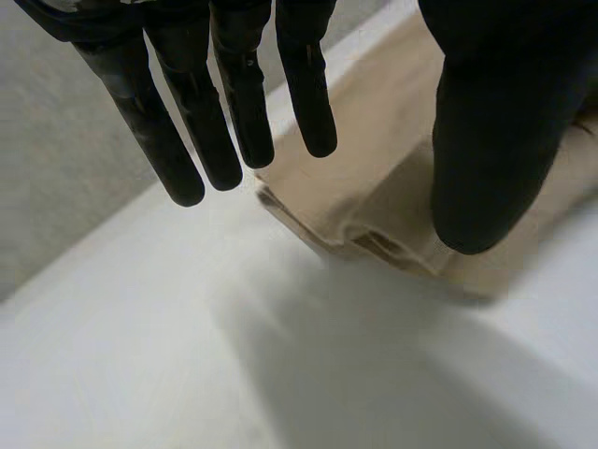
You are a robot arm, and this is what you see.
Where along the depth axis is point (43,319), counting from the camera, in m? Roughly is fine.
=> 0.50 m
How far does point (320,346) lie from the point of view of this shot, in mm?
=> 302 mm
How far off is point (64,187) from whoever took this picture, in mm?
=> 609 mm
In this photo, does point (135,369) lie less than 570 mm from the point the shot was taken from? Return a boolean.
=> True
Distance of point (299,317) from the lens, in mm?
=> 330 mm
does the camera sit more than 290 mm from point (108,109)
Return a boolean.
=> True
